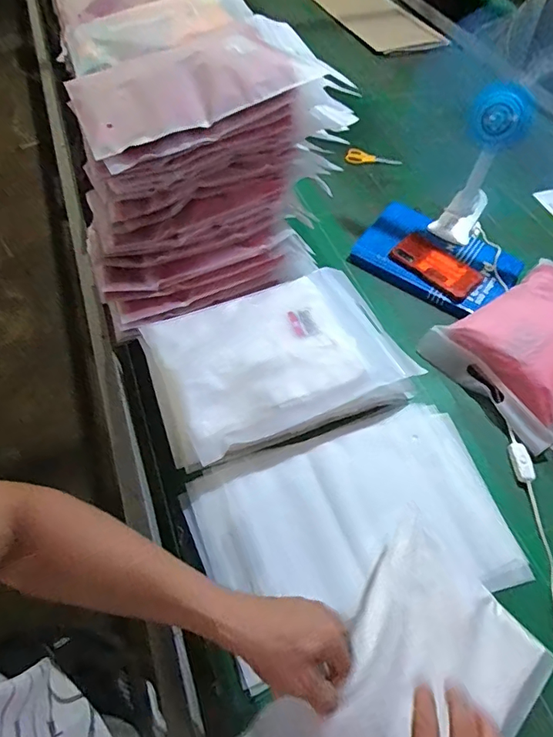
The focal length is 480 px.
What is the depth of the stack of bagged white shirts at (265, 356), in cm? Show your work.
Edge pixels: (172, 452), (425, 371)
Actual size across the view ~ 40.1 cm
Size in pixels = sqrt((425 - 172)**2 + (452 - 371)**2) = 266 px
Depth = focal length * actual size / size in pixels = 480 * 40.1 / 266 = 72.4 cm
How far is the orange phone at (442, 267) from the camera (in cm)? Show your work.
Edge pixels: (398, 242), (473, 290)
Actual size across the view ~ 16.0 cm
Size in pixels = sqrt((473 - 398)**2 + (290 - 242)**2) = 89 px
Depth = focal length * actual size / size in pixels = 480 * 16.0 / 89 = 86.3 cm
